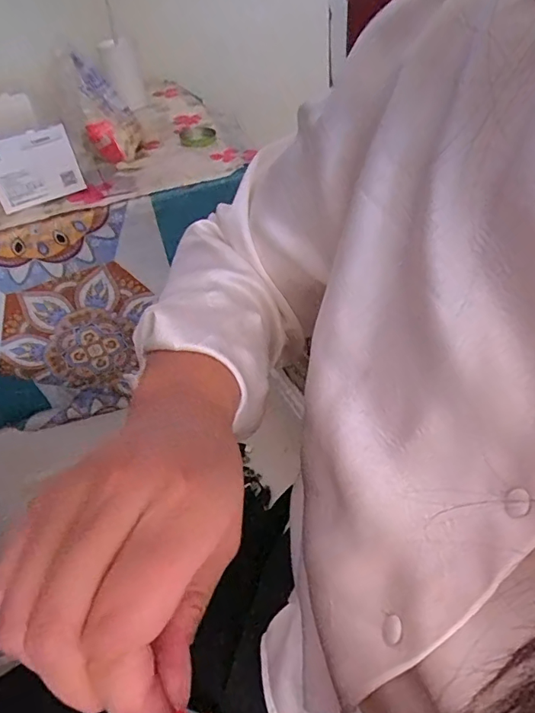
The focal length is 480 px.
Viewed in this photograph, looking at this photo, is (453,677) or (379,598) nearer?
(453,677)

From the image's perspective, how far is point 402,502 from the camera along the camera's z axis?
20.9 cm

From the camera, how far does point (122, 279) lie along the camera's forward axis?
2.497 ft

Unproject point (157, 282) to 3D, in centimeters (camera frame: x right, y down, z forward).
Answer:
(-18.3, -12.4, 80.0)

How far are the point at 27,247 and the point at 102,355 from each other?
0.708 feet

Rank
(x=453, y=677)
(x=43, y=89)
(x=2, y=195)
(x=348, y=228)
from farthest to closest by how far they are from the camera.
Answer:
(x=43, y=89) > (x=2, y=195) > (x=348, y=228) > (x=453, y=677)

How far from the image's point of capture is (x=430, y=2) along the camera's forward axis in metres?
0.219

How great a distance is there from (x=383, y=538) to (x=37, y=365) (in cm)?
70.7

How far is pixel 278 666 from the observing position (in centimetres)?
29.8

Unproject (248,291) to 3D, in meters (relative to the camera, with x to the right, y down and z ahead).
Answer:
(-0.014, -0.045, 0.334)

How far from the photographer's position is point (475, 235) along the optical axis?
19.8 cm

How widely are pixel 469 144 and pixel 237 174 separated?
59.5 centimetres

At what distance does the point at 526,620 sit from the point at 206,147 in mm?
798

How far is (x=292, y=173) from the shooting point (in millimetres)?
293

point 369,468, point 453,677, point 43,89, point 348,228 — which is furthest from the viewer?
point 43,89

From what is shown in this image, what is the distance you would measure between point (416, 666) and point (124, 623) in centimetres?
11.0

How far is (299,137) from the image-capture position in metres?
0.286

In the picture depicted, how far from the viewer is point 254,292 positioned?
1.107 ft

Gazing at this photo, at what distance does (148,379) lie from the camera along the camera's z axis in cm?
26.3

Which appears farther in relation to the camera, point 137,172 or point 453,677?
point 137,172

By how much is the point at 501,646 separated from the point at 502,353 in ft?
0.339

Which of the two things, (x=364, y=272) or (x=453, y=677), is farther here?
(x=364, y=272)

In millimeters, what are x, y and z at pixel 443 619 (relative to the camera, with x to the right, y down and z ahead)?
(64, 96, 176)
